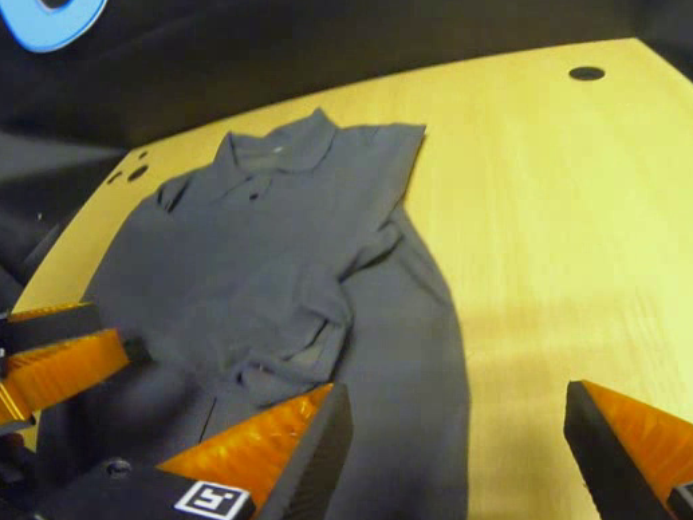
Prompt: Is the surface at (247,249) nearer to the point the photo was taken from than the yellow table at (657,253)?
Response: No

Prompt: So how far away from us is the surface at (354,417) in this picture?
Response: The surface at (354,417) sits about 27.6 centimetres away.

Prompt: How much more distant from the viewpoint is the surface at (288,82) than the surface at (361,22)?
Response: Looks like 12.9 centimetres.

Prompt: Of the two, the surface at (440,78) and the surface at (630,216), which is closest to the camera?
Response: The surface at (630,216) is closer to the camera.

